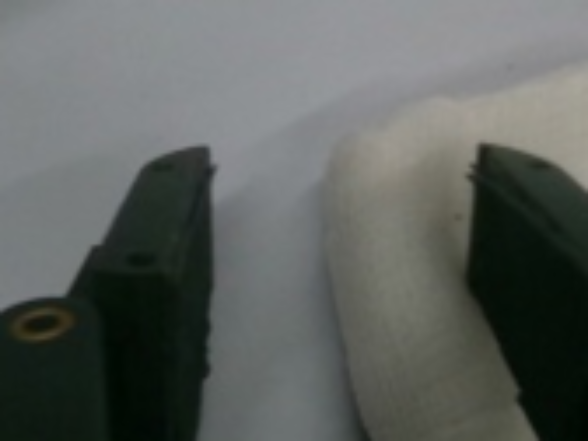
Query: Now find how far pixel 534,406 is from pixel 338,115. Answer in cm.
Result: Around 6.8cm, point to point.
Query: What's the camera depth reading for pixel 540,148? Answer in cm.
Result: Estimated at 10.6cm.
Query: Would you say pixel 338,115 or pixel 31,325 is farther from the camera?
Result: Pixel 338,115 is further.
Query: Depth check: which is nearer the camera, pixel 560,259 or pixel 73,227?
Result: Pixel 560,259 is nearer the lens.
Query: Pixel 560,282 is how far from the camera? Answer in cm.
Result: Looks like 7.2cm.
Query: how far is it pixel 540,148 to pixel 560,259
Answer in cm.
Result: I'd say 3.8cm.
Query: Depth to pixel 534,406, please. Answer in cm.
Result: The camera is 7.9cm from pixel 534,406.
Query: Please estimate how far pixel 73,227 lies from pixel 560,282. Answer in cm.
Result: Roughly 7.5cm.
